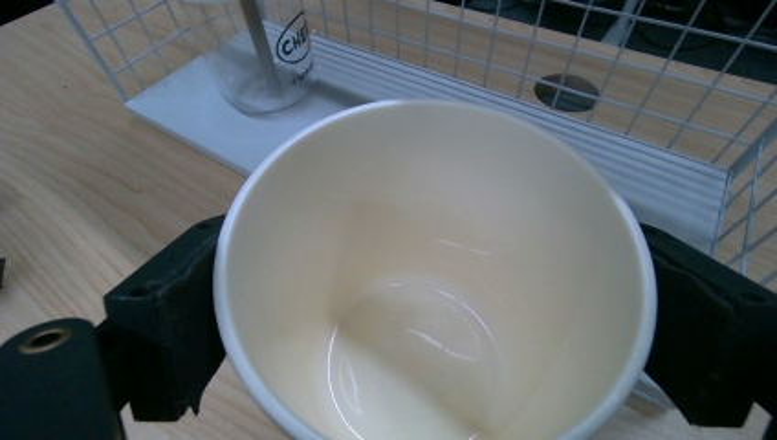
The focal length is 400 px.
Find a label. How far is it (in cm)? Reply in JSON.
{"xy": [295, 43], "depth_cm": 25.1}
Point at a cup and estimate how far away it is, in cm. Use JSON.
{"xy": [440, 228], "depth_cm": 12.2}
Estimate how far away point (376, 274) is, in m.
0.135
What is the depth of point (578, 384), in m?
0.076
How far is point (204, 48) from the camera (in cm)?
24.7
